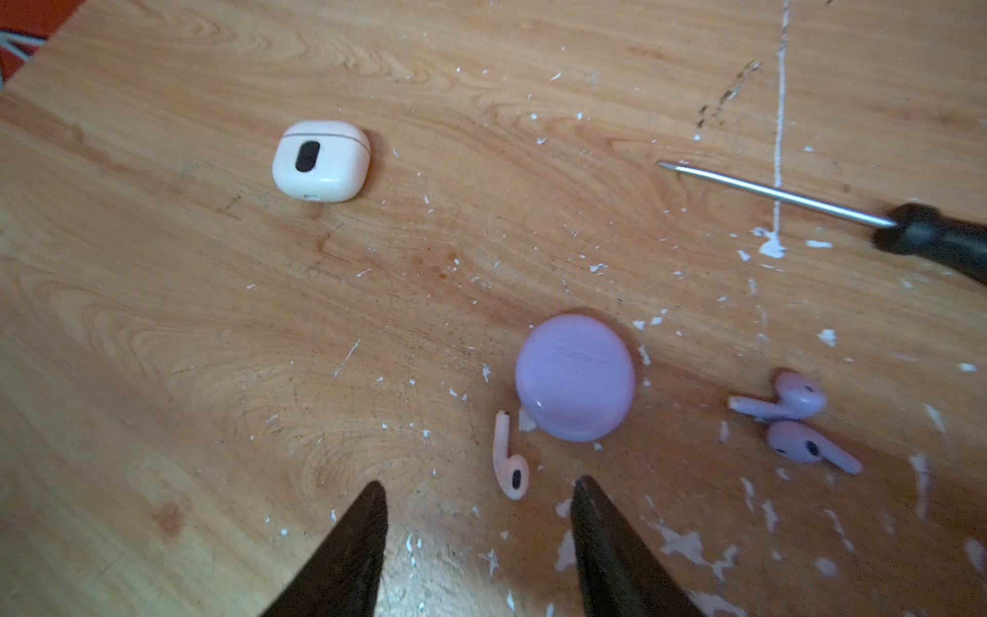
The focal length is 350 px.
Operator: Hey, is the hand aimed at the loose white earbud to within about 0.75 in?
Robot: no
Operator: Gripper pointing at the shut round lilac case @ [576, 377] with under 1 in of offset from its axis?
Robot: no
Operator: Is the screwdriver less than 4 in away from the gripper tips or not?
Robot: no
